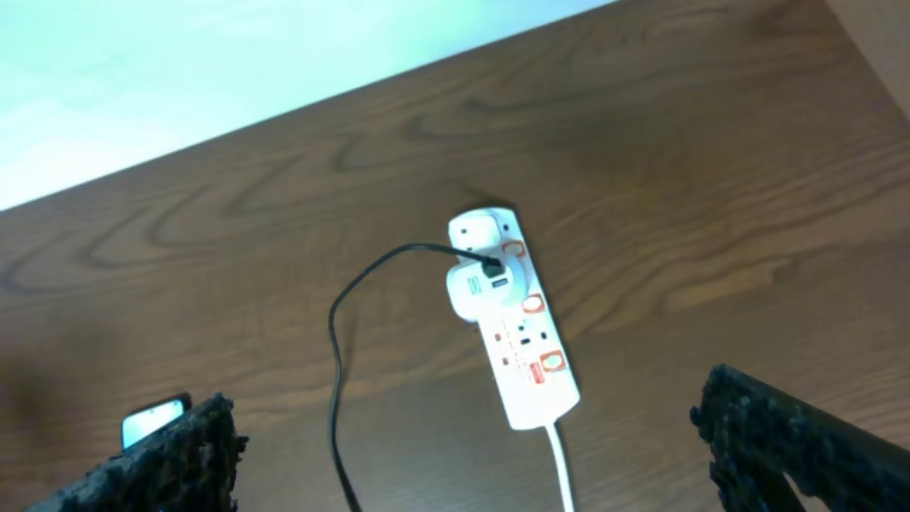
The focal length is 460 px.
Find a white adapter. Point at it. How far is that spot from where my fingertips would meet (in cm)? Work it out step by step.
Where the fingertips would meet: at (449, 423), depth ≈ 9.5 cm
White adapter: at (498, 296), depth ≈ 40.1 cm
Ahead = object depth - fingertip depth = 40.1 - 9.5 = 30.6 cm
Right of the fingertips ≈ 4.1 cm
Down from the fingertips ≈ 0.2 cm
Straight-line distance = √(ahead² + right² + down²) = √(30.6² + 4.1² + 0.2²) = 30.9 cm
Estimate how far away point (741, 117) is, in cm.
47.1
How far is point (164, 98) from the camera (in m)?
0.499
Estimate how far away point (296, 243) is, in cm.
51.3
